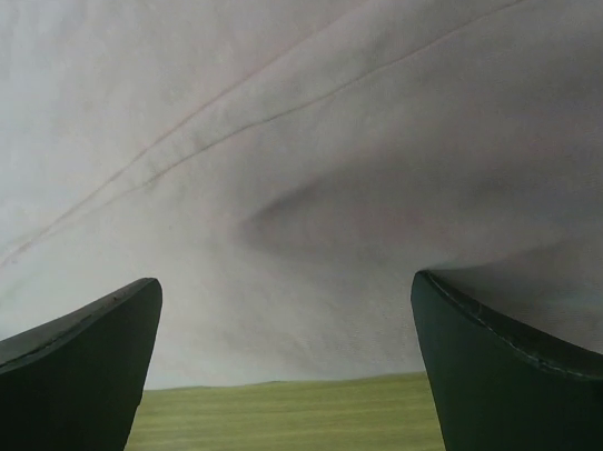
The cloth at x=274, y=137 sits 2 in from the gripper's fingertips.
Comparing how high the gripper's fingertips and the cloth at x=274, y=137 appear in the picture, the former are lower.
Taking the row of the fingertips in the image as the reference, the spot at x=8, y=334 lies below it.
